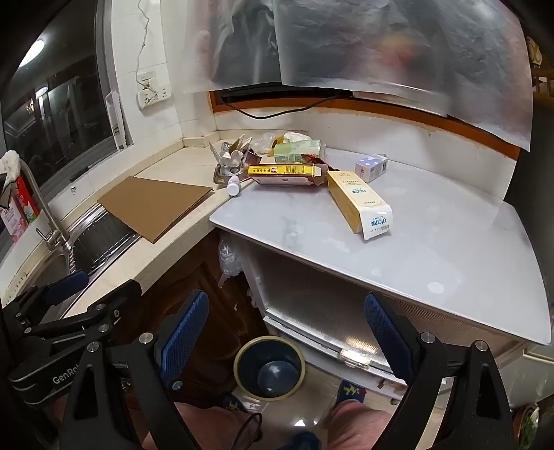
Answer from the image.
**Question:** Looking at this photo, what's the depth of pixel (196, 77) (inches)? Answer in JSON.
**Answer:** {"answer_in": 21.4}

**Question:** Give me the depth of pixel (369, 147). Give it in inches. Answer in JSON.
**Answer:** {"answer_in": 20.0}

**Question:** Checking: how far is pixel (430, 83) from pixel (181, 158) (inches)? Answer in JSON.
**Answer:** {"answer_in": 30.6}

